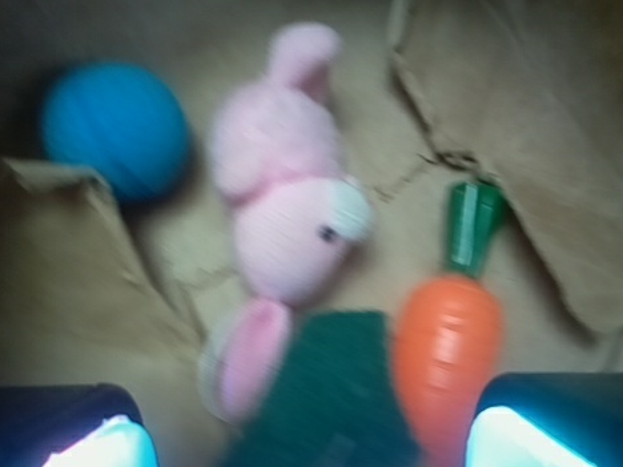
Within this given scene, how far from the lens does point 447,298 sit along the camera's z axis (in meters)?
0.125

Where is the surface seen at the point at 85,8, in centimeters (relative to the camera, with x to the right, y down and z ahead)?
(-6.8, -6.9, 13.0)

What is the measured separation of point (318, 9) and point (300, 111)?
62mm

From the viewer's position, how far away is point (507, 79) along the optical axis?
0.161 meters

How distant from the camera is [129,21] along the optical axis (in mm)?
139

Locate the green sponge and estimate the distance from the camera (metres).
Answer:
[324,421], 0.091 metres

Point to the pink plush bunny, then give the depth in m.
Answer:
(290, 222), 0.112 m

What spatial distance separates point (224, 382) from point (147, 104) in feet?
0.254

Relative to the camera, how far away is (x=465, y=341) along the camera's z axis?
0.124 m

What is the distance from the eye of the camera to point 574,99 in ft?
0.524

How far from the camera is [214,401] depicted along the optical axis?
11.8 cm

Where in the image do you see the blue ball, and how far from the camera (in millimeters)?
(116, 128), 113 millimeters

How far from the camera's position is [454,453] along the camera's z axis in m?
0.118

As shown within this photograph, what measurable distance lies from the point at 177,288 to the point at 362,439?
0.075 metres

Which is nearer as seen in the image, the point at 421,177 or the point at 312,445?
the point at 312,445

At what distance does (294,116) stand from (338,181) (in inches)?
0.86

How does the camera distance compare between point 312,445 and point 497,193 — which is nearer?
point 312,445

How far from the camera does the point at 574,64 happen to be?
15.8cm

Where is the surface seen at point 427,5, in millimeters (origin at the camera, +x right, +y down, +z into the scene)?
(41, -79, 155)

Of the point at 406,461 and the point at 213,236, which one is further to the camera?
the point at 213,236
